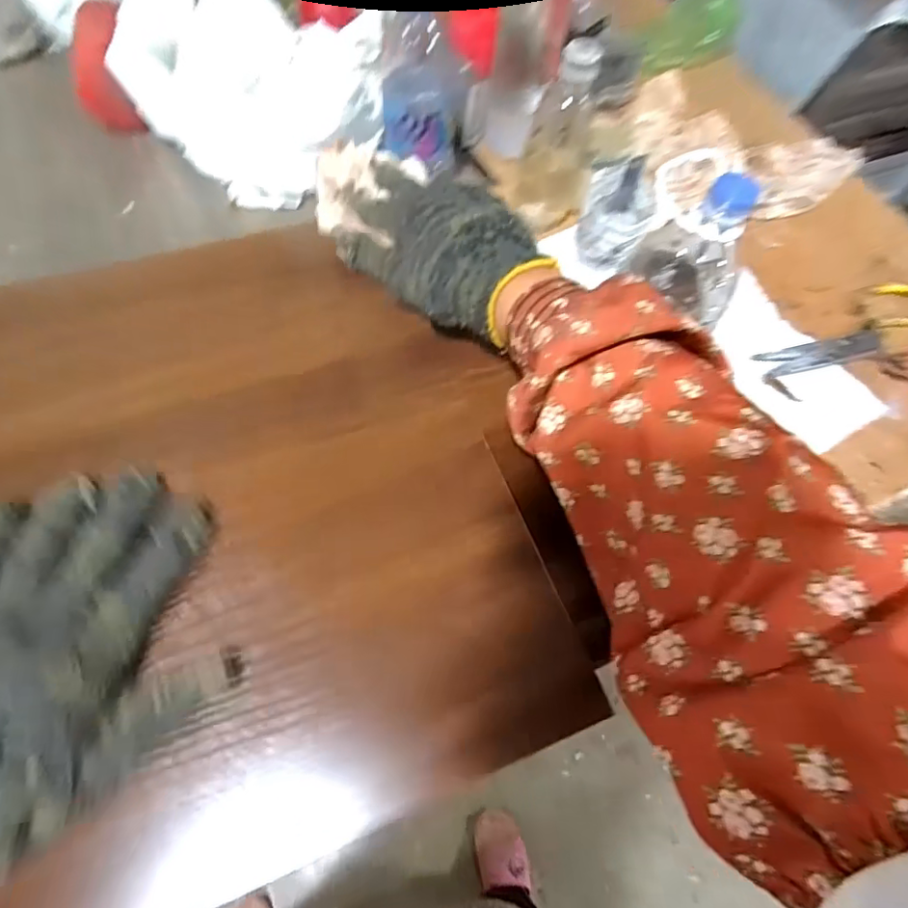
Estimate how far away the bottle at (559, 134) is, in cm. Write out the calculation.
Edges: (569, 41), (545, 231)
Actual size ≈ 18.0 cm
Apparent size = sqrt((569 - 545)^2 + (231 - 41)^2) = 192 px
Focal length ≈ 550 px
Distance = focal length * actual size / apparent size = 550 * 18.0 / 192 = 51.6 cm
